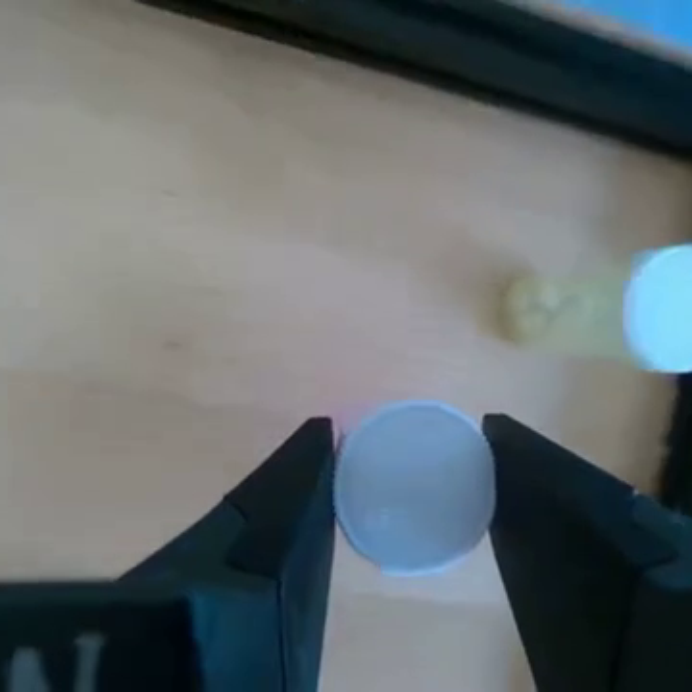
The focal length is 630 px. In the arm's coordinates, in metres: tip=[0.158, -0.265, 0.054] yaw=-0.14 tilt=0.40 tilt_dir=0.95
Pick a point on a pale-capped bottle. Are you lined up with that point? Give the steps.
Pale-capped bottle: at (408, 481)
Where the gripper would land: (402, 449)
Gap right in the picture ~ -0.003 m
Gap up in the picture ~ -0.002 m
Picture right, in the arm's axes = (cos(yaw), sin(yaw)) = (cos(-0.14), sin(-0.14)) = (0.990, -0.140)
Picture up, in the arm's axes = (-sin(yaw), cos(yaw)) = (0.140, 0.990)
Move = gap right * picture right + gap up * picture up = -0.003 * (0.990, -0.140) + (-0.002) * (0.140, 0.990) = (-0.003, -0.002) m
New position = tip + move = (0.158, -0.265) + (-0.003, -0.002) = (0.155, -0.267) m
Distance to move = sqrt((-0.003)**2 + (-0.002)**2) = 0.004 m
Lined up (within 0.02 m)? 0.004 < 0.02, so yes
